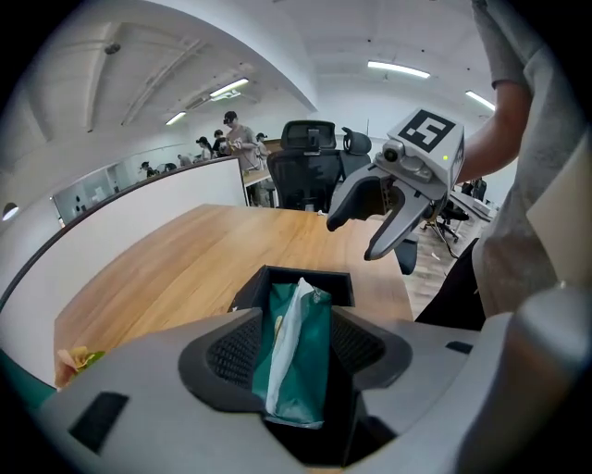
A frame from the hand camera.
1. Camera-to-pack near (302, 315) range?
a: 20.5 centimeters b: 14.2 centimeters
b
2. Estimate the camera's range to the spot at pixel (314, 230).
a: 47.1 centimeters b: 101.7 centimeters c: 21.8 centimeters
a
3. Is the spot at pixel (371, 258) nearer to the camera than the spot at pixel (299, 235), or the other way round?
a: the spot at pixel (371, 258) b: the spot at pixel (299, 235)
a
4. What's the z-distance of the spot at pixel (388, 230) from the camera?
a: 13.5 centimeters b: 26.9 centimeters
a
